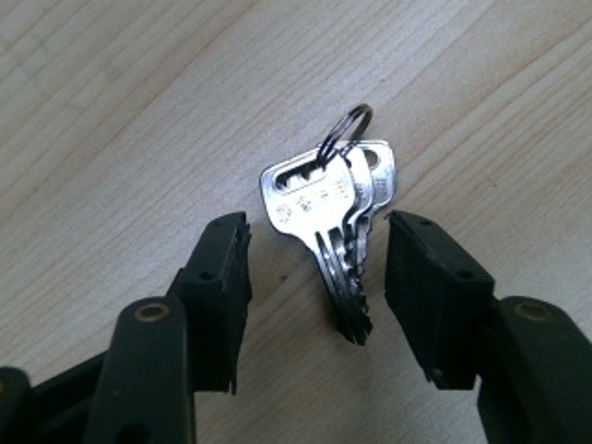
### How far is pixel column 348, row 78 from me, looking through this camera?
118 millimeters

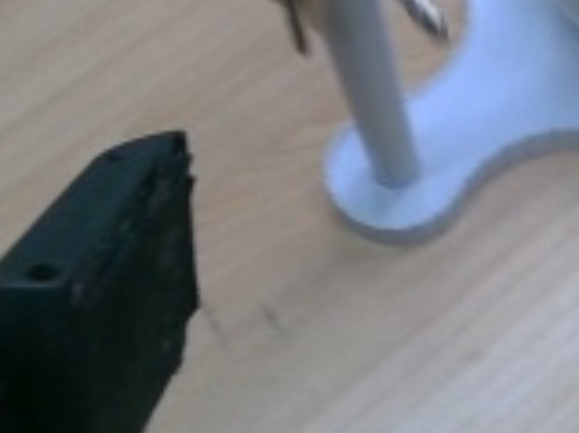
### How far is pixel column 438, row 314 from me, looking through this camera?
301 millimeters

